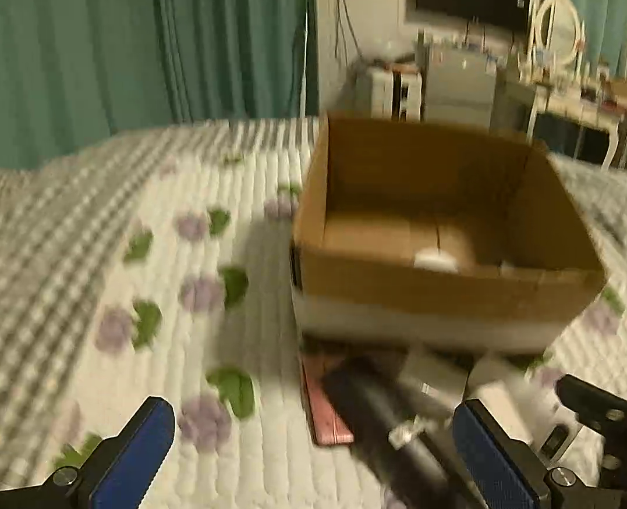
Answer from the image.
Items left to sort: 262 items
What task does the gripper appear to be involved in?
It seems to be handling the small items next to a container, perhaps to pack them into it.
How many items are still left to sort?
There are 262 items left to sort.
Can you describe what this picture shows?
A gripper reaches over a floral bedspread where an open cardboard box sits behind a cluster of small items, with green curtains and furniture in the background.
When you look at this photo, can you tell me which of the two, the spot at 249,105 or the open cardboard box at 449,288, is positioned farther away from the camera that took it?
The spot at 249,105.
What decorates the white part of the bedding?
It has purple flowers with green leaves on it.
